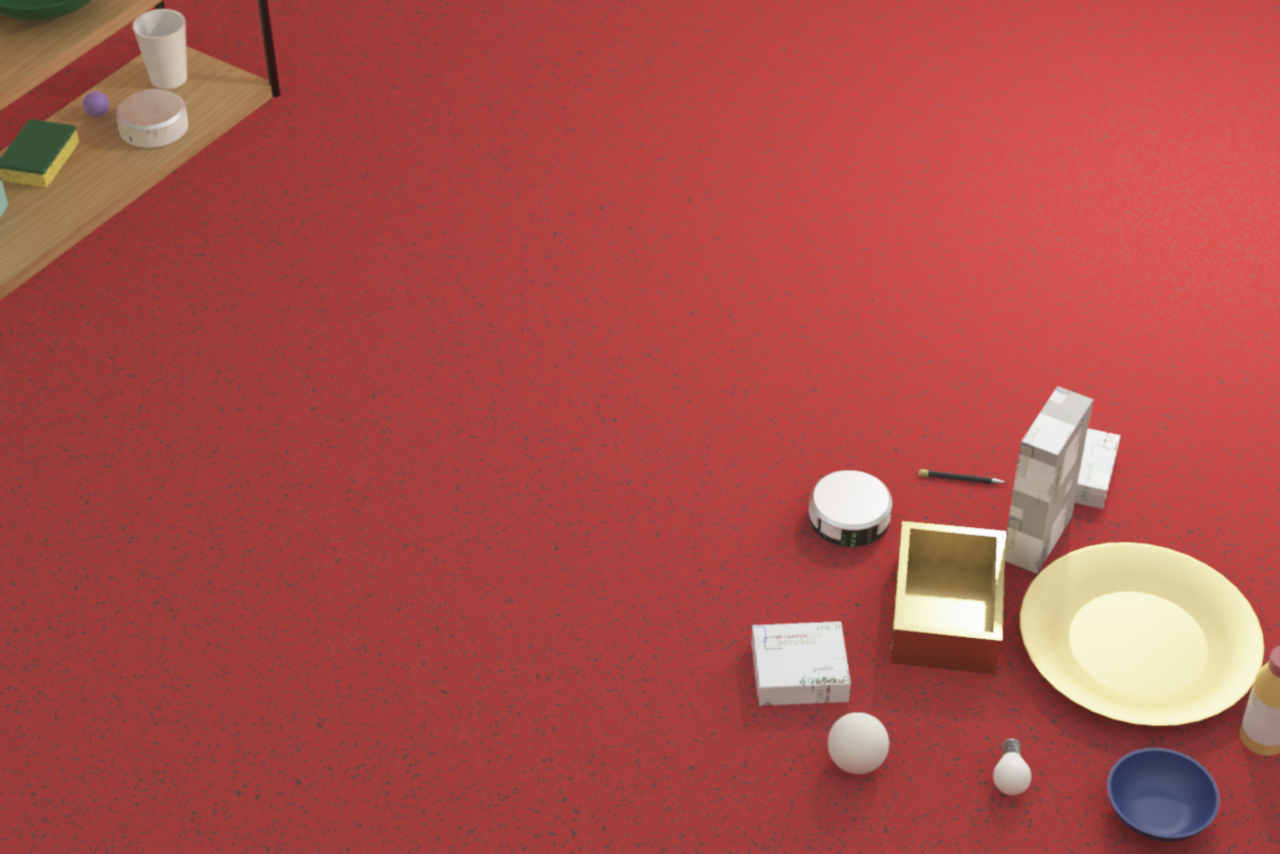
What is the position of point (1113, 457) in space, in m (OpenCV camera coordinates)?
(0.500, 0.032, 2.382)

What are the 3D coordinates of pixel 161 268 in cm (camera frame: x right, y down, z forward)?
(-56.3, -18.7, 265.6)

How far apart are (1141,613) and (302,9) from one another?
1.451 meters

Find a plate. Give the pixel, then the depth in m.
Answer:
(1141, 634), 2.237 m

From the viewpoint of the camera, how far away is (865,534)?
2.313m

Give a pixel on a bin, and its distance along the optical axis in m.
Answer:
(949, 598), 2.274 m

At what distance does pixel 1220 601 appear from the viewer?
2253mm

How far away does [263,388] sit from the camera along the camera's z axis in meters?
2.506

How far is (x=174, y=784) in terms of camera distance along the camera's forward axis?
211.4cm

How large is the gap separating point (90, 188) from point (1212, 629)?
4.658 ft

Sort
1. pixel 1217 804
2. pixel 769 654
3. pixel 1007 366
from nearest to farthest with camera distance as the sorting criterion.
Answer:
pixel 1217 804, pixel 769 654, pixel 1007 366

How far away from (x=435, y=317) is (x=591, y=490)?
0.334m

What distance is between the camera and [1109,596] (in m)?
2.274

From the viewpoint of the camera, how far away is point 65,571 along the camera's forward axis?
2.309m

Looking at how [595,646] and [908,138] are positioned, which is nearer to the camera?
[595,646]

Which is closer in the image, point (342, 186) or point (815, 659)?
point (815, 659)

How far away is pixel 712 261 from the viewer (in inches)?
104.80

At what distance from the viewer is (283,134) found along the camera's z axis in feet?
9.334

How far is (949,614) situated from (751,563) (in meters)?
0.209
